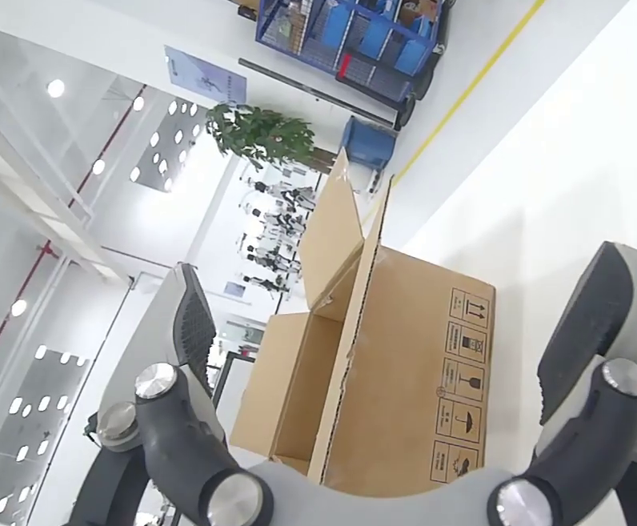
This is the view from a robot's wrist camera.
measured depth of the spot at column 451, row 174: 2396 mm.
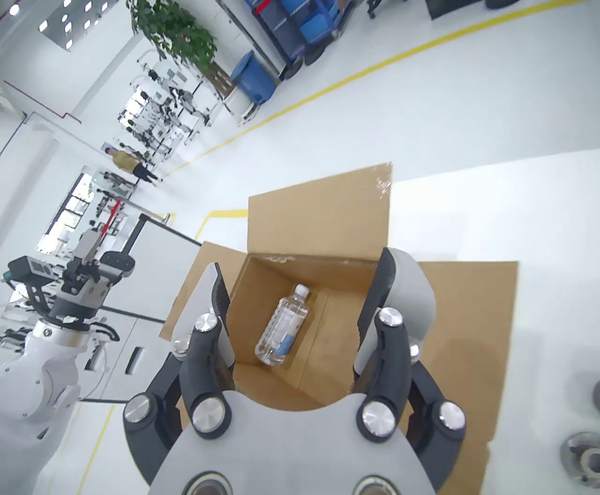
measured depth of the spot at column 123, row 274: 417 mm.
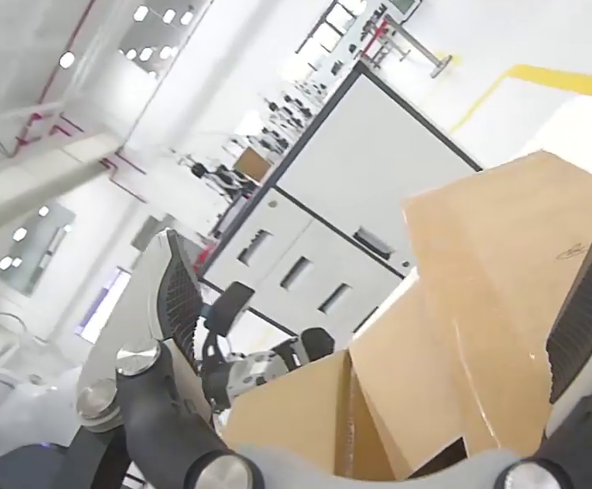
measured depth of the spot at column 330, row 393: 370 mm.
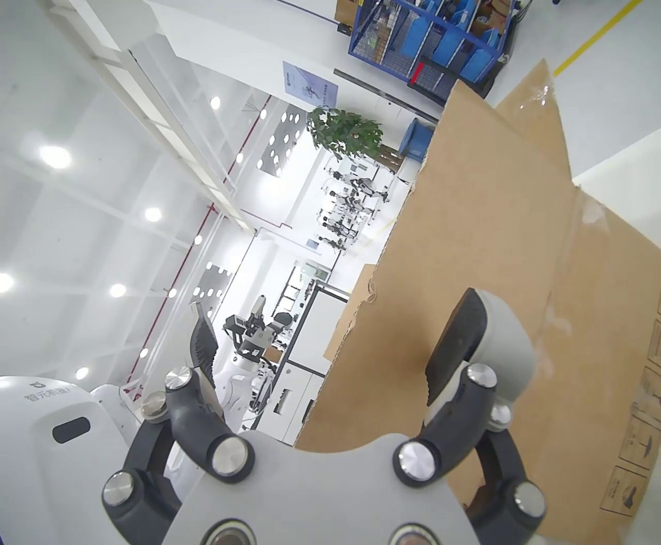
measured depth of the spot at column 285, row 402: 1065 mm.
